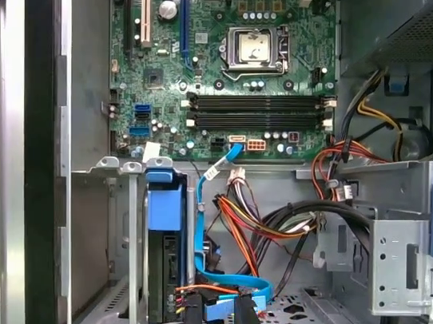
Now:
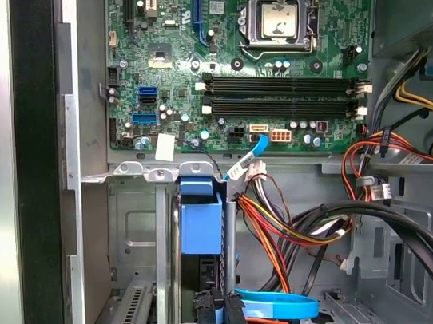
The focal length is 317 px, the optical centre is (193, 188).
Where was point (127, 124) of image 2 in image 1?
[125, 136]
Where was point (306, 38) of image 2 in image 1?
[278, 62]
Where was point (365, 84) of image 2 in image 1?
[331, 99]
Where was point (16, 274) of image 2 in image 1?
hidden
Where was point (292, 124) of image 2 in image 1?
[266, 135]
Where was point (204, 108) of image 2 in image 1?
[188, 121]
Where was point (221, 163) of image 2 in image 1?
[204, 169]
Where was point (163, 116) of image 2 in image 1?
[154, 128]
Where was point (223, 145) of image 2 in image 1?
[207, 153]
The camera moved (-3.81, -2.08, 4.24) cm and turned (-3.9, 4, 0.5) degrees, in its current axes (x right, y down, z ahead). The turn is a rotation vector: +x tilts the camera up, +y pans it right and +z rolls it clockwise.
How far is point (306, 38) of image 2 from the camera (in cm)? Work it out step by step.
Match in image 1: (278, 62)
Lens distortion: small
With the camera's turn undone = (278, 62) rotated by (3.9, -4, -0.5) degrees = (256, 38)
Parallax in x = 256 - 306 = -50 px
Pixels from centre = 256 - 193 = 63 px
Depth = (focal length · move right - pixels from centre · move ahead) / parallax = (317 · (-3.81) - 63 · 4.24) / (-50) = (-1207.77 - 267.12) / (-50) = -1474.89 / (-50) = 29.5 cm
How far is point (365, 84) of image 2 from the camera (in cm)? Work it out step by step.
Match in image 1: (331, 99)
Lens distortion: small
With the camera's turn undone = (331, 99) rotated by (3.9, -4, -0.5) degrees = (307, 77)
Parallax in x = 307 - 365 = -58 px
Pixels from centre = 307 - 193 = 114 px
Depth = (focal length · move right - pixels from centre · move ahead) / parallax = (317 · (-3.81) - 114 · 4.24) / (-58) = (-1207.77 - 483.36) / (-58) = -1691.13 / (-58) = 29.2 cm
